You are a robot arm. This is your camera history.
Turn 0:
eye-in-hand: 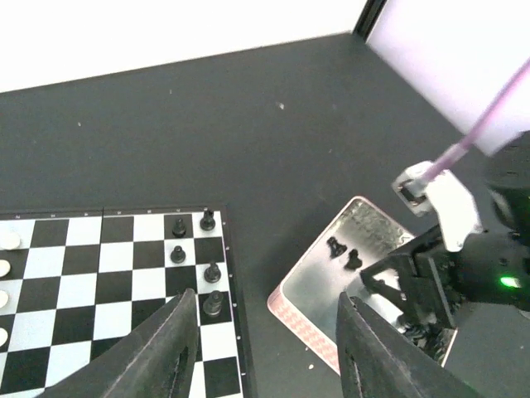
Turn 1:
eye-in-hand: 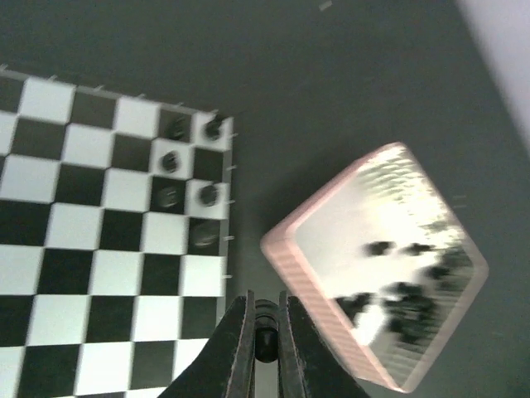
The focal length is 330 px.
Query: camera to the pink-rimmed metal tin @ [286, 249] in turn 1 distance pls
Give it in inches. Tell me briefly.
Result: 10.5 in, roughly.
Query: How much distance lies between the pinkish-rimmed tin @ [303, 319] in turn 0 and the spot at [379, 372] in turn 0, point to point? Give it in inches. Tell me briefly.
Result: Looks like 10.3 in.
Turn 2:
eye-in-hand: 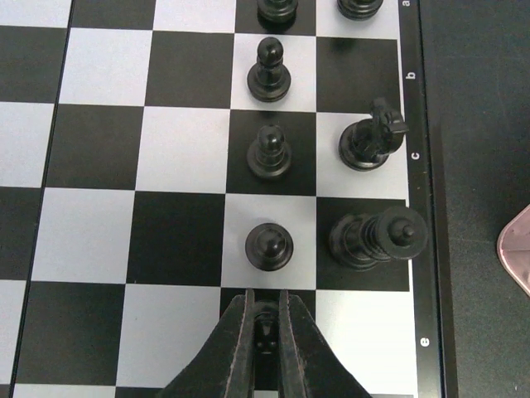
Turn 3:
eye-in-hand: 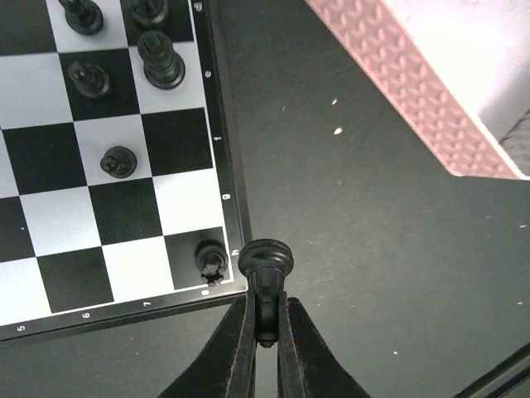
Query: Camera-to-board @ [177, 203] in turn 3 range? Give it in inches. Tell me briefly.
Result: 6.7 in.
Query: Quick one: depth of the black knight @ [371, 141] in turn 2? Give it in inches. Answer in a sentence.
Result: It's about 3.9 in away.
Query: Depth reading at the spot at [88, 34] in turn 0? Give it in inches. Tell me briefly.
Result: Looks like 18.1 in.
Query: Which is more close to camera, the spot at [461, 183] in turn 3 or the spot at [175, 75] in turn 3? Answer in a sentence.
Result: That's the spot at [175, 75] in turn 3.
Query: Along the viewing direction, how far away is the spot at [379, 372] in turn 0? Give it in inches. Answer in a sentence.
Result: The depth is 2.4 in.
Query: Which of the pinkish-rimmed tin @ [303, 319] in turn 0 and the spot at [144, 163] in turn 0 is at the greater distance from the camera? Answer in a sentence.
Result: The spot at [144, 163] in turn 0 is further.
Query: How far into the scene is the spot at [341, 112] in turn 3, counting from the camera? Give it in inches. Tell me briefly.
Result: Looks like 7.7 in.
